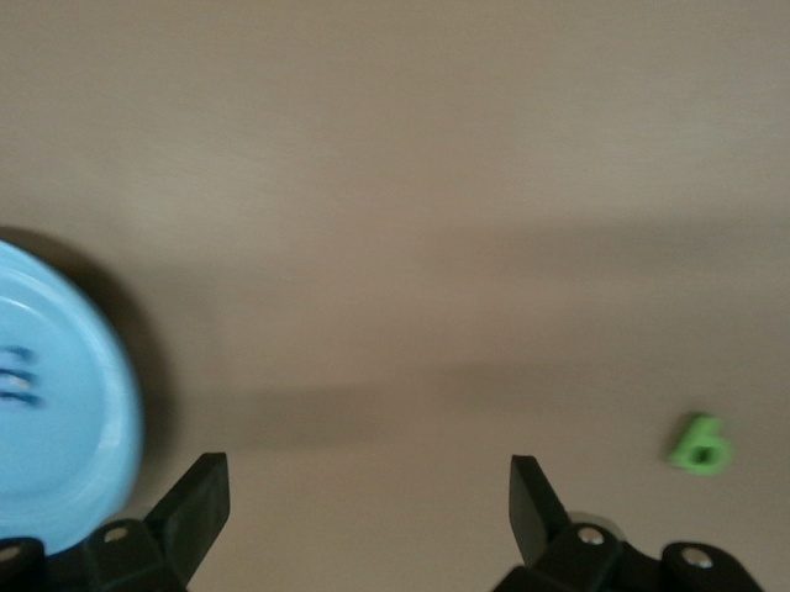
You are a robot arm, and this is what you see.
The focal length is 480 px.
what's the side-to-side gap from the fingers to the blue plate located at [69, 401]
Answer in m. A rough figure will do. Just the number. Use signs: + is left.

0.18

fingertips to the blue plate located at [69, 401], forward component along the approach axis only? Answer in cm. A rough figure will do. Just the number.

11

